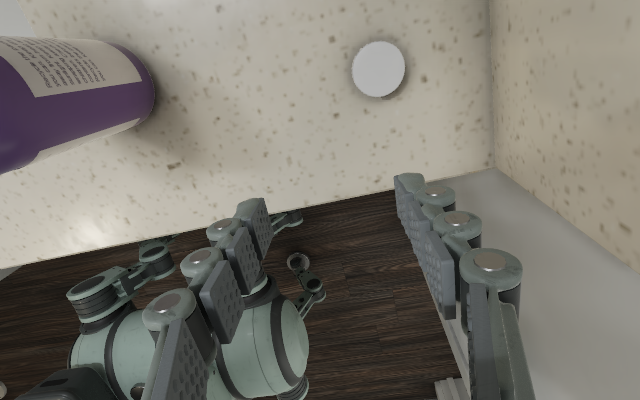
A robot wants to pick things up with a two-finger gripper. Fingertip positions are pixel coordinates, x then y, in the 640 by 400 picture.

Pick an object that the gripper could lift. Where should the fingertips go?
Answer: [[359, 106], [397, 28]]

